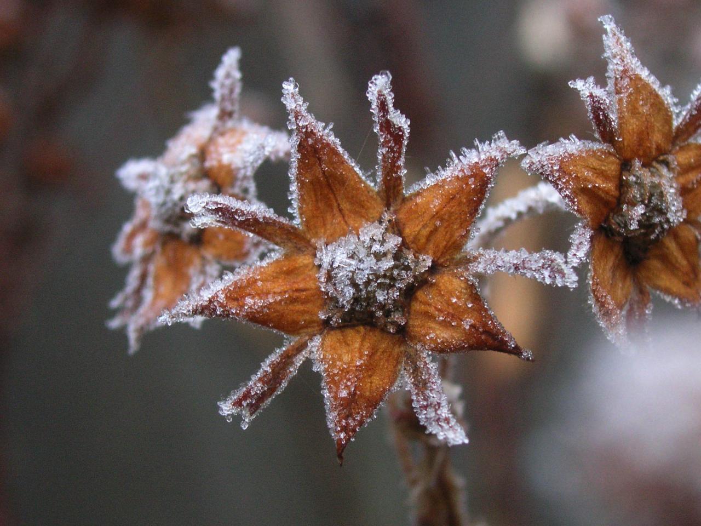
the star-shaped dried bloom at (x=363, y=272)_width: 0.020 metres
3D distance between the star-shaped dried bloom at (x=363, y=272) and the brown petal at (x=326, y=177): 0.005 metres
